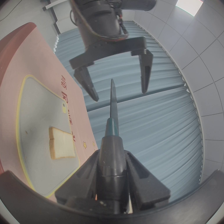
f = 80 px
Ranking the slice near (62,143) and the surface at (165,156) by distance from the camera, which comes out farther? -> the surface at (165,156)
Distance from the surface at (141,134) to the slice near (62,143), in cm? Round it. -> 111 centimetres
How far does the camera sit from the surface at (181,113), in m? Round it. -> 1.16 metres
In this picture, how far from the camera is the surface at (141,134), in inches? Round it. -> 43 inches
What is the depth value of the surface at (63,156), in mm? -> 153 millimetres
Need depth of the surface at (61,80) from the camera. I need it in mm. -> 281 millimetres
